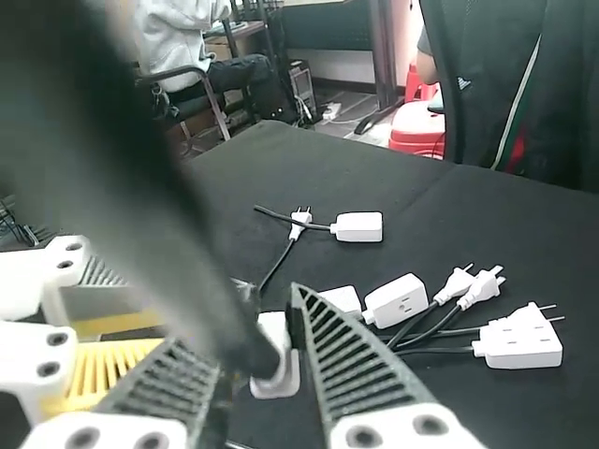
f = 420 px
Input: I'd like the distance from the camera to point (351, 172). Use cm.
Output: Looks like 54.4cm.
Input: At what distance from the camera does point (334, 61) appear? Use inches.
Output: Roughly 84.3in from the viewpoint.
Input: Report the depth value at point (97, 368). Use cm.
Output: Roughly 11.3cm from the viewpoint.
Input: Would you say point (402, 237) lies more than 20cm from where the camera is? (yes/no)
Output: Yes
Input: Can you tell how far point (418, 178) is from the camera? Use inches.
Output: 19.8in.
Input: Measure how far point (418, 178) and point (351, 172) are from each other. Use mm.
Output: approx 85mm
